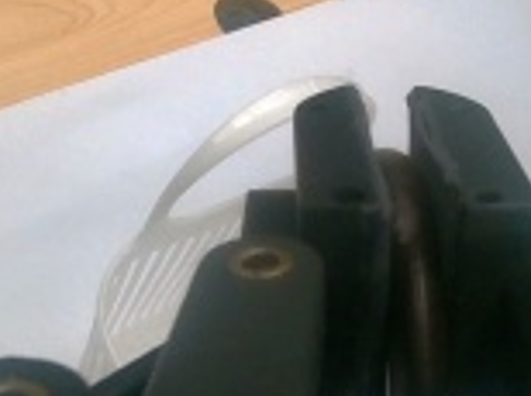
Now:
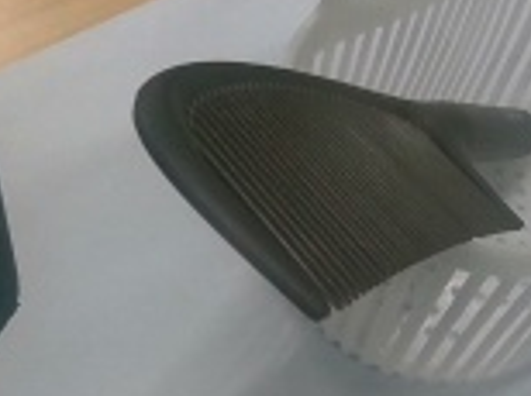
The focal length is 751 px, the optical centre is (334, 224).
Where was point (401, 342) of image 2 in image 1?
out of view
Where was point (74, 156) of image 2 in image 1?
out of view
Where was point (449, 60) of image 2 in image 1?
hidden
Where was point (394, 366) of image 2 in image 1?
out of view
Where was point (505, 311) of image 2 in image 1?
out of view
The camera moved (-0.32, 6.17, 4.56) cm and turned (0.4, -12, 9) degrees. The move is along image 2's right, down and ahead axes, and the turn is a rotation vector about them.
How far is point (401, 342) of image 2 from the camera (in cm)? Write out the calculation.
In image 1: out of view, so can't triangulate
Depth ≈ 21.2 cm
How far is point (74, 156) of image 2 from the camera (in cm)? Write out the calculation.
In image 1: out of view, so can't triangulate
Depth ≈ 26.4 cm
